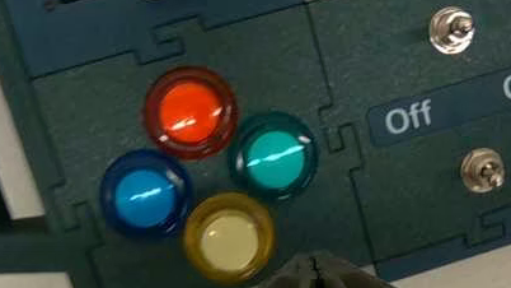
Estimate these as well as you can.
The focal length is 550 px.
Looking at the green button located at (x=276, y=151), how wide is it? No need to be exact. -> 20 mm.
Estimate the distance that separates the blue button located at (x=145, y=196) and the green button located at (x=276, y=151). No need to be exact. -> 47 mm.
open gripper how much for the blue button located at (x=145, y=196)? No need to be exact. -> 21 mm.
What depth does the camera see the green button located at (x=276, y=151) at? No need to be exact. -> 191 mm.
